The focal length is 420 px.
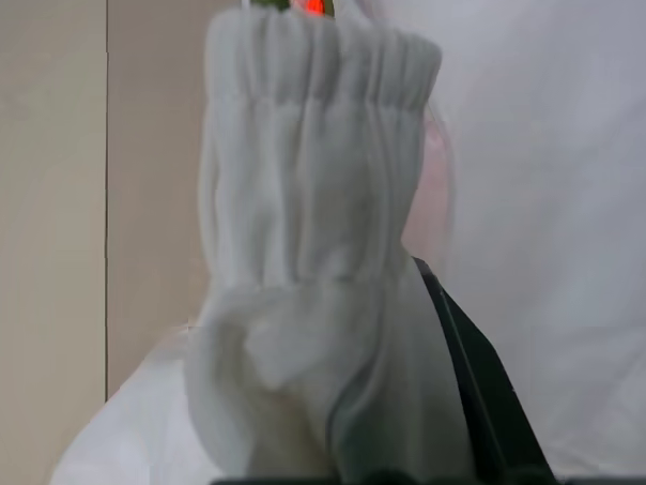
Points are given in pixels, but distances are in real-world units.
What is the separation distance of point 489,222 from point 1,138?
0.457m

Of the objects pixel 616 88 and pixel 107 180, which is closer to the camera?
pixel 616 88

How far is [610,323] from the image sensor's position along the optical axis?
0.541 feet

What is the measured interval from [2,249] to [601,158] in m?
0.434

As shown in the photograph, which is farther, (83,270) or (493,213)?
(83,270)

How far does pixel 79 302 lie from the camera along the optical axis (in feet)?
0.975

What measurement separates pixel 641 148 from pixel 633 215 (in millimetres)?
32

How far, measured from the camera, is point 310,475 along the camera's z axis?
0.103 metres

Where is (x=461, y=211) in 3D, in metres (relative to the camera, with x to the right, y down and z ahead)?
(0.066, -0.015, 0.201)

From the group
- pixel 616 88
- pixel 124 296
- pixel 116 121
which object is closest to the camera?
pixel 616 88

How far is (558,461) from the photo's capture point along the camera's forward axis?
0.158 meters

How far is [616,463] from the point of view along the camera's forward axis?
0.152 meters

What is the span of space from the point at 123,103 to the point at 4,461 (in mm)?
278

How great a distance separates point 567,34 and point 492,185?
3.50 inches

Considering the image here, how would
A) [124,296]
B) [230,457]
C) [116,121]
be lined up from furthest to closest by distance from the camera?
[116,121]
[124,296]
[230,457]

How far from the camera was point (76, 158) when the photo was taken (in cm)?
34.9

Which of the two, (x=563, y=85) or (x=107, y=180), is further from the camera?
(x=107, y=180)

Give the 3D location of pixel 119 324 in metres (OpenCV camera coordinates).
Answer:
(-0.135, 0.055, 0.275)

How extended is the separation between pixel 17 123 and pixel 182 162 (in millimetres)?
235

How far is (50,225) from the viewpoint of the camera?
13.23 inches

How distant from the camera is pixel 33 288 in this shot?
32.1 cm

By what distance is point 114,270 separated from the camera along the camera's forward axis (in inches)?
11.47

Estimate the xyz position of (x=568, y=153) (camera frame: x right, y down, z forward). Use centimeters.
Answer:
(11.3, -4.1, 19.1)
